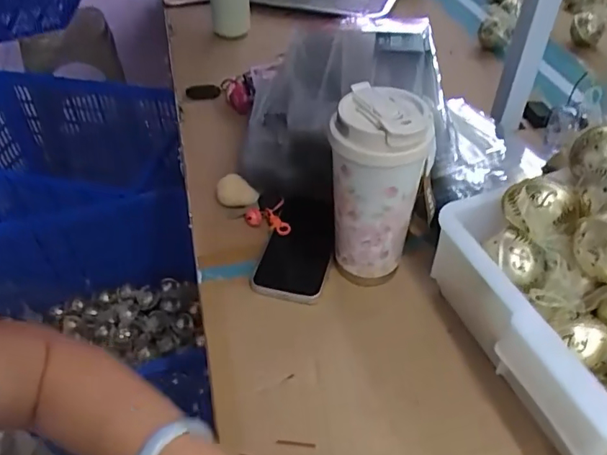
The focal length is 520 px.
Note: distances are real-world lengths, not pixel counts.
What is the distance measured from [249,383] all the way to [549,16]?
1.786 ft

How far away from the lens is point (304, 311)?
1.660 ft

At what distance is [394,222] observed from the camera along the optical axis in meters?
0.473

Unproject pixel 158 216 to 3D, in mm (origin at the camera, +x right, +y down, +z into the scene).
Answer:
(-321, -25, 1151)

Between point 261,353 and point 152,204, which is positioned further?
point 152,204

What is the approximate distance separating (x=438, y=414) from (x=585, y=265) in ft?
0.557

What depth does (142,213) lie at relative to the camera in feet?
3.788

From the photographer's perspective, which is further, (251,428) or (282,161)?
(282,161)

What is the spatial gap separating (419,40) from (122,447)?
0.552 metres

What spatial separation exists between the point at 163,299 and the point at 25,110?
2.804 feet

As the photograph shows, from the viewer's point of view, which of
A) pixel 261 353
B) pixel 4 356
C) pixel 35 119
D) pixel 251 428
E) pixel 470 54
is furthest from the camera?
pixel 35 119

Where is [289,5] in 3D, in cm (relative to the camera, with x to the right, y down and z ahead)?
(-2.7, -43.7, 102.6)

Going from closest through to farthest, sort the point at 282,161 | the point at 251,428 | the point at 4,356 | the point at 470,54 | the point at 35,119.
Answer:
the point at 4,356 → the point at 251,428 → the point at 282,161 → the point at 470,54 → the point at 35,119

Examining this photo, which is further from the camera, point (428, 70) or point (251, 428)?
point (428, 70)

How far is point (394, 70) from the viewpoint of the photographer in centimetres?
62.9

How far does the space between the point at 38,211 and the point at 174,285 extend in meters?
0.354

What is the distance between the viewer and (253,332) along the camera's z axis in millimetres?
500

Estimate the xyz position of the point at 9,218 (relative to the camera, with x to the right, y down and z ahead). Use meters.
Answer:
(-0.687, -0.021, 1.218)

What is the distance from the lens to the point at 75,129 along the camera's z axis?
1666mm

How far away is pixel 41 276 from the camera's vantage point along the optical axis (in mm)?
1240

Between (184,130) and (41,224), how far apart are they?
2.062 ft

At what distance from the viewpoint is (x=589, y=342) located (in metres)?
0.380

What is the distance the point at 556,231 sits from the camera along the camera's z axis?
436 millimetres
